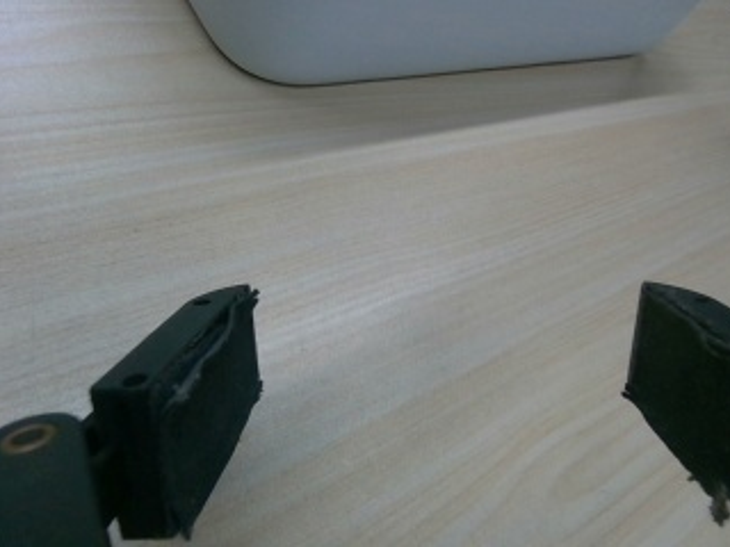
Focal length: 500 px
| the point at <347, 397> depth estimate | 13.7 centimeters |
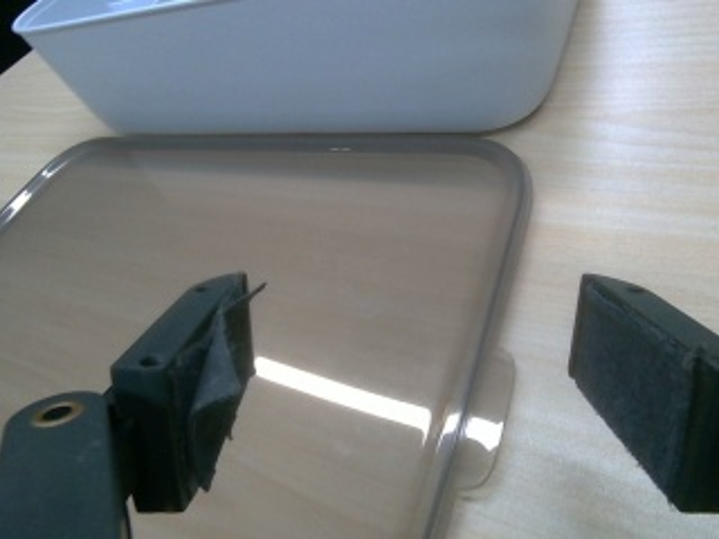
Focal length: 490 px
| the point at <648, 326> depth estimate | 7.5 centimeters |
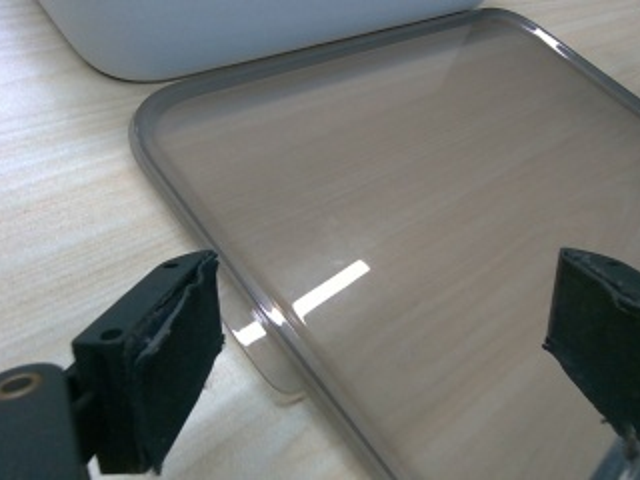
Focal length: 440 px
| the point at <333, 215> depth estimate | 18.6 centimeters |
